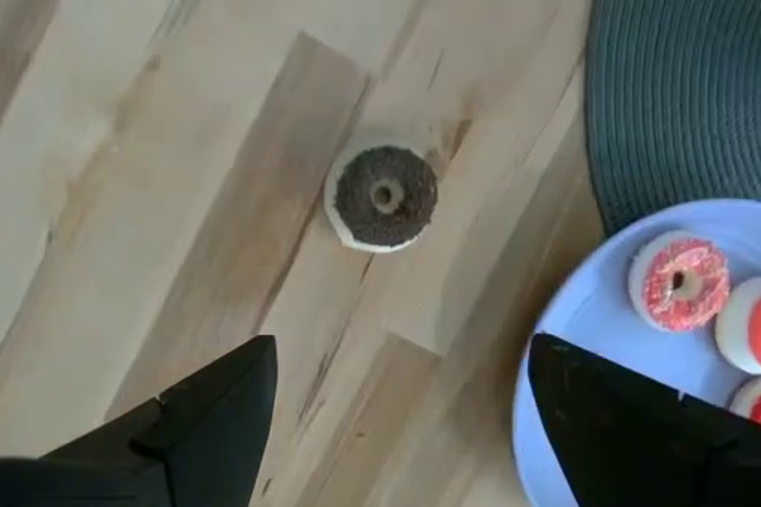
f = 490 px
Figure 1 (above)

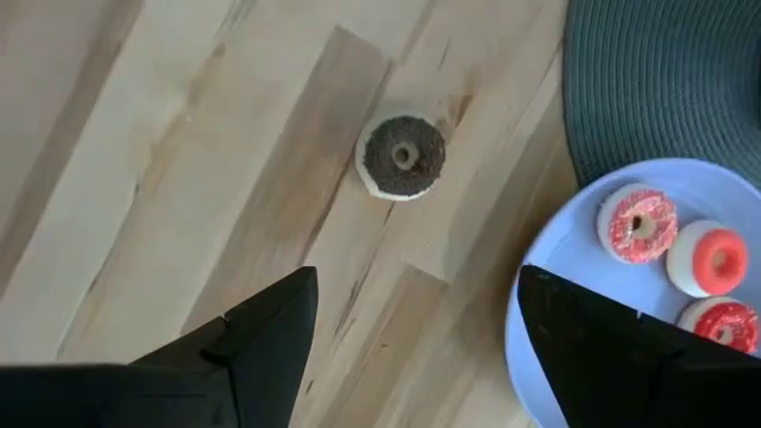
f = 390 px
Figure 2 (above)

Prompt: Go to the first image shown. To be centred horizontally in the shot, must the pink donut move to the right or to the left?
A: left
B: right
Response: A: left

